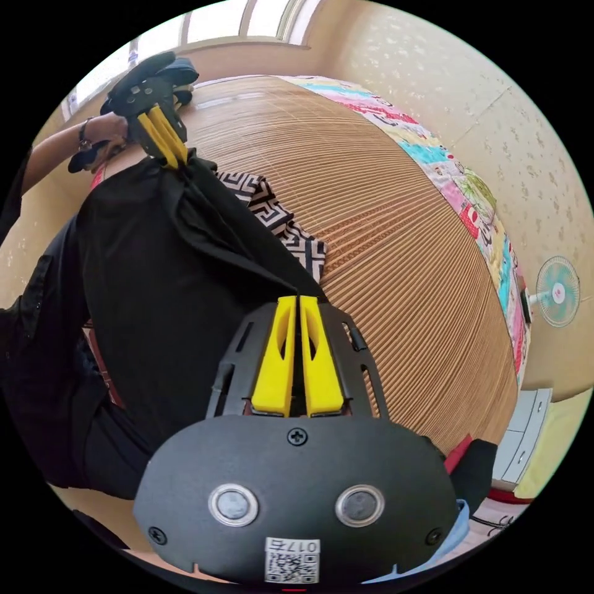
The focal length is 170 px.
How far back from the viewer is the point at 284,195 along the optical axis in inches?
11.49

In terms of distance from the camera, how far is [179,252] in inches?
8.10

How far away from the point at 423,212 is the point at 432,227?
5.1 centimetres

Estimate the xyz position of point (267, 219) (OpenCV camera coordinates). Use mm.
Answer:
(-48, -135, 263)

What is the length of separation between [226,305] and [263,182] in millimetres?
222

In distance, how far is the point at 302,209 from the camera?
293mm

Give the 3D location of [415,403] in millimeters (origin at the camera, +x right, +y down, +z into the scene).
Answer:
(237, 201, 264)

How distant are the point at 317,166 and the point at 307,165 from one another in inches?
1.03

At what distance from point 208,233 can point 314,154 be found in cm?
33.9

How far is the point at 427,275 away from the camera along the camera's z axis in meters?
0.330

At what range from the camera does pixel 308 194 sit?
30.4cm

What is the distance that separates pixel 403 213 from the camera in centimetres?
35.9

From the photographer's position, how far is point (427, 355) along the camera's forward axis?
0.945 ft

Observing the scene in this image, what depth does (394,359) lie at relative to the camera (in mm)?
271

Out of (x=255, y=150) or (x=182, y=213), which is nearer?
(x=182, y=213)

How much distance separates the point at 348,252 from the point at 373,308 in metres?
0.109

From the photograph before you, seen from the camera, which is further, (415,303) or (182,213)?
(415,303)

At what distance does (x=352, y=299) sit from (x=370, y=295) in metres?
0.038

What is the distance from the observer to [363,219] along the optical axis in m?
0.322

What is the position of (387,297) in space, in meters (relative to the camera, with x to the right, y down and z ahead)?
(0.167, -0.010, 0.293)
